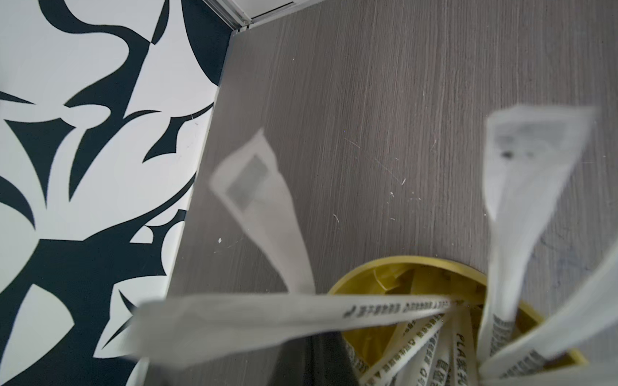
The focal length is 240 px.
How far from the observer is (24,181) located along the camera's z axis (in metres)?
0.315

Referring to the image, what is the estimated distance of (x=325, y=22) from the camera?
386 mm

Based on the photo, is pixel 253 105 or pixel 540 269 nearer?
pixel 540 269

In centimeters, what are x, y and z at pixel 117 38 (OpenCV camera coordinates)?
(-30.7, -23.3, 37.3)

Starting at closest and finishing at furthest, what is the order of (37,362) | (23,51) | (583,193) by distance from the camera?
1. (583,193)
2. (23,51)
3. (37,362)

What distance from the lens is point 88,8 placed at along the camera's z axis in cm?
34.3

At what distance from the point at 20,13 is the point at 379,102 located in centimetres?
46.9

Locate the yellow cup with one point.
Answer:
(390, 276)

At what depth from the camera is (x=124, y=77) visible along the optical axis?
38.7cm

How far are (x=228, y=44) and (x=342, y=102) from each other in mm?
352

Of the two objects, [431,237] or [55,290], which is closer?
[431,237]

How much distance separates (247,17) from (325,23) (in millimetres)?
257

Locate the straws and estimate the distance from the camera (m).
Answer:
[291, 316], 0.085 m

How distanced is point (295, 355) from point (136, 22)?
532 mm

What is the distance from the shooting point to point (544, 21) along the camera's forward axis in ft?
0.767

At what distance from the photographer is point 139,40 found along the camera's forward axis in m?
0.398

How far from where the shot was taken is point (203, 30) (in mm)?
484

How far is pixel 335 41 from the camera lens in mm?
367

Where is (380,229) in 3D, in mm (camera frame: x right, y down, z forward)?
(80, 36, 277)
